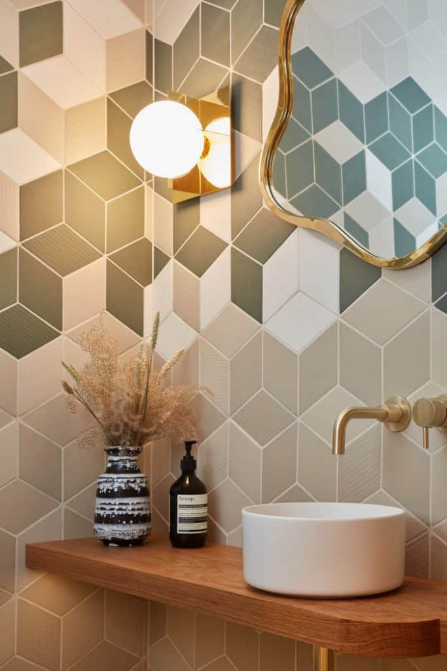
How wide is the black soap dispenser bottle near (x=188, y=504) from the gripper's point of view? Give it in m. 0.075 meters
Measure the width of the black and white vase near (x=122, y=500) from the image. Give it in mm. 113 millimeters
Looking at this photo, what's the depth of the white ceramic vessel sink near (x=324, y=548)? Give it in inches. 76.5 inches
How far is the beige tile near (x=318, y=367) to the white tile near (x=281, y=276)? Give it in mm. 222 millimeters
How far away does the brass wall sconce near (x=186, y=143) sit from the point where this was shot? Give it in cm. 257.2 centimeters
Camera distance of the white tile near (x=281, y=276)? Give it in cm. 245.3 centimeters
